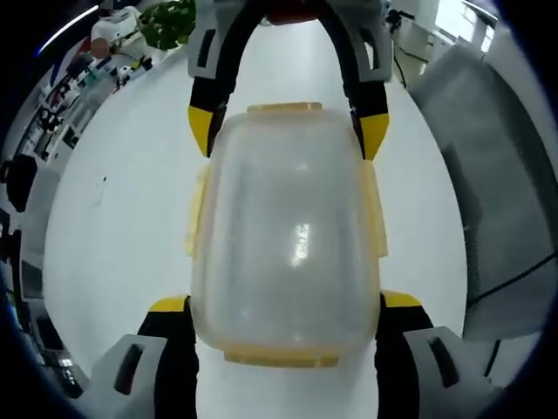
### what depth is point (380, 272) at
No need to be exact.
15 cm

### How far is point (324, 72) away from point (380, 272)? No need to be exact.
34 cm

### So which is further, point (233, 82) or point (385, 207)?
point (385, 207)

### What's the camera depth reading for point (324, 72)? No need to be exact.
27 cm

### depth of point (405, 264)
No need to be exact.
15 cm

